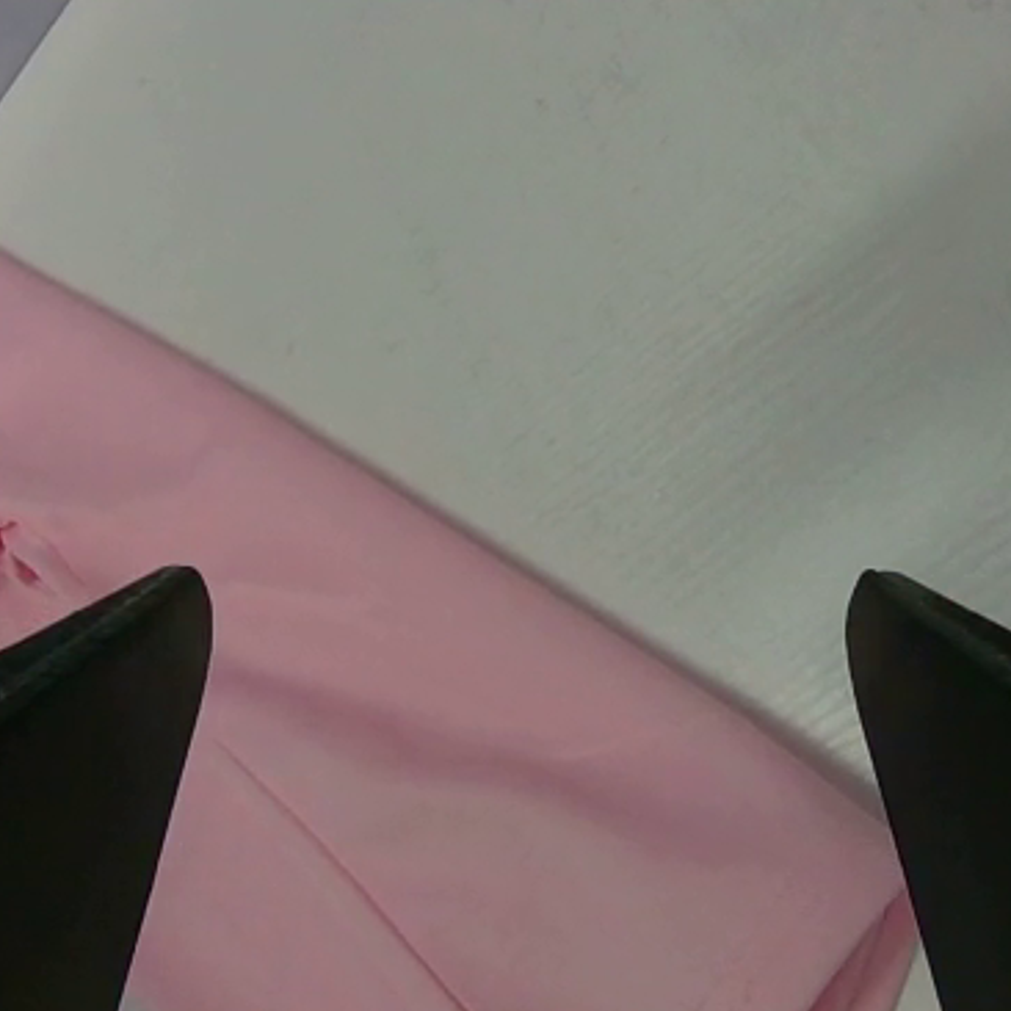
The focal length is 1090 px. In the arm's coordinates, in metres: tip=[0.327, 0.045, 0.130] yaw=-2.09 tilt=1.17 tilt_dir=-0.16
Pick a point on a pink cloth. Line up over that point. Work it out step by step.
Pink cloth: pixel (487, 860)
Spot straight below the gripper: (867, 599)
Gap right in the picture ~ -0.112 m
Gap up in the picture ~ -0.071 m
Picture right, in the arm's axes = (cos(yaw), sin(yaw)) = (cos(-2.09), sin(-2.09)) = (-0.496, -0.868)
Picture up, in the arm's axes = (-sin(yaw), cos(yaw)) = (0.868, -0.496)
Move = gap right * picture right + gap up * picture up = -0.112 * (-0.496, -0.868) + (-0.071) * (0.868, -0.496) = (-0.006, 0.132) m
New position = tip + move = (0.327, 0.045) + (-0.006, 0.132) = (0.321, 0.177) m
Distance to move = sqrt((-0.006)**2 + 0.132**2) = 0.132 m
Lined up to begin with (within 0.02 m)? 0.132 >= 0.02, so no
